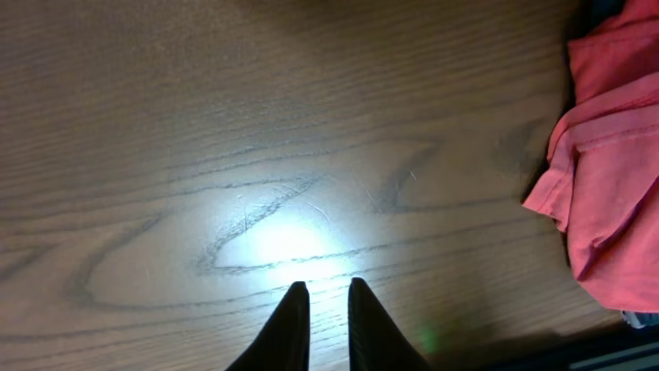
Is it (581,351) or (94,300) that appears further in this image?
(581,351)

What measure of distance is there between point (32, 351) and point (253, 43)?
0.932 ft

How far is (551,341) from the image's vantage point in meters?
0.29

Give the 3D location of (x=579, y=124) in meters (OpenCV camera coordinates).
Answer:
(0.167, -0.039, 0.218)

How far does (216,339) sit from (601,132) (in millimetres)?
309

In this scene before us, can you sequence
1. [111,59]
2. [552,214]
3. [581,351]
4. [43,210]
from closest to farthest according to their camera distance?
[111,59] → [43,210] → [552,214] → [581,351]

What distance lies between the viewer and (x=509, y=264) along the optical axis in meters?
0.26

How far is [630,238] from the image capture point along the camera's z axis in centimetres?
22.7

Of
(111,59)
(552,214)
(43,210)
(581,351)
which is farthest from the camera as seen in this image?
(581,351)

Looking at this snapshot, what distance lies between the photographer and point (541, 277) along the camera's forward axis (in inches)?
10.65

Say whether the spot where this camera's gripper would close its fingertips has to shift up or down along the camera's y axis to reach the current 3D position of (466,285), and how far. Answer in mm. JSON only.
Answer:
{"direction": "down", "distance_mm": 47}

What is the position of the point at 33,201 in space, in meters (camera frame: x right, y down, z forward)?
(-0.195, 0.012, 0.220)

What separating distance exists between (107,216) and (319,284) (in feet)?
0.52

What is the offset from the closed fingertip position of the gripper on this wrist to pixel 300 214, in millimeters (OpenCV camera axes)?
(-18, -13, 143)

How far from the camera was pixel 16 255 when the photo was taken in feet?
0.75

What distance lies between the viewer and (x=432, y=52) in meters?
0.21

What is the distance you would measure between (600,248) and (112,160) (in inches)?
13.80

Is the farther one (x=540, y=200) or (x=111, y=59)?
(x=540, y=200)

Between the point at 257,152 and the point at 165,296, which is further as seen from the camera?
the point at 165,296

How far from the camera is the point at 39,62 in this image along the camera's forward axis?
197 millimetres

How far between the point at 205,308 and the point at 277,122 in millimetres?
153

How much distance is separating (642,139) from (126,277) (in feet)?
1.16

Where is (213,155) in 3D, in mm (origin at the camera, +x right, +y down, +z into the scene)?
(-75, -19, 221)

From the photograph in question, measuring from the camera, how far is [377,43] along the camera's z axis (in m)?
0.21

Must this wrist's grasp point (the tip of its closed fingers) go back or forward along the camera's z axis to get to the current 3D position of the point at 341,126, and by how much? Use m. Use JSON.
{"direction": "forward", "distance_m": 0.127}

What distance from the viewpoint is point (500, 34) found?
0.21m

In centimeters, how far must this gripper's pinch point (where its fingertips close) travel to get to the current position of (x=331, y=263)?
15.9
